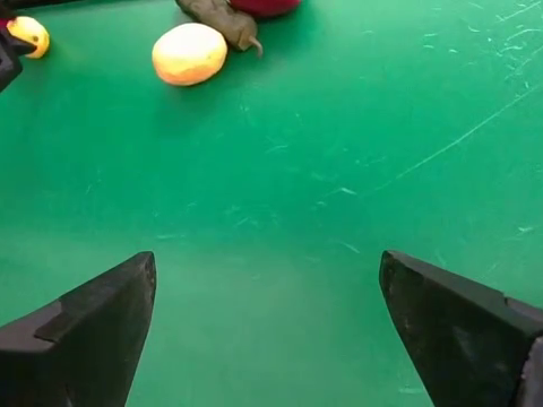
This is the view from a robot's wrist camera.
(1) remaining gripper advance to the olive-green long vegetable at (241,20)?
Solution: approx. 31.7 cm
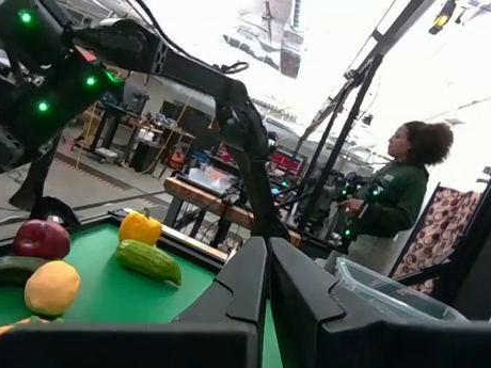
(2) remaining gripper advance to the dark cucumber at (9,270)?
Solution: approx. 26.2 cm
